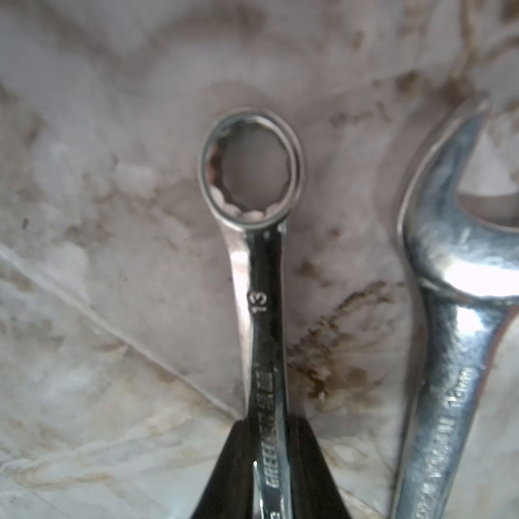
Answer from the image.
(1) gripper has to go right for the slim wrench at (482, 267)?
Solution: yes
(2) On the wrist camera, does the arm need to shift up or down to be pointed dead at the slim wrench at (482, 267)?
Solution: up
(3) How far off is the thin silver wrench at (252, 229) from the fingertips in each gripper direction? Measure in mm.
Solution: left 5 mm; up 67 mm; back 3 mm
